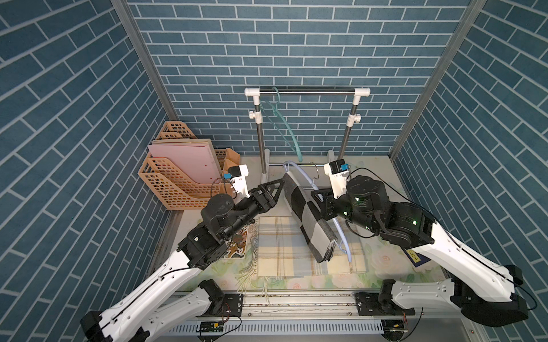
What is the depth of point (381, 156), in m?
1.255
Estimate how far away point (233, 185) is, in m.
0.549
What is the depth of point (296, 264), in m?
0.836
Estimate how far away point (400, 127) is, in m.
1.131
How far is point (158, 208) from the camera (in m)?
0.945
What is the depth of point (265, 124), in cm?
87.1
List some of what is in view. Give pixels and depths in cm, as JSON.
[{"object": "aluminium base rail", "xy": [273, 312], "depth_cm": 74.4}]
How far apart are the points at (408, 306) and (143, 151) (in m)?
1.063
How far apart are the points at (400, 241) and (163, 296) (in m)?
0.487
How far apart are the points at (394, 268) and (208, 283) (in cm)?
70.3
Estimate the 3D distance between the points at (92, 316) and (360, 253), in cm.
81.6
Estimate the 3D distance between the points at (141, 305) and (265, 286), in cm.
47.1
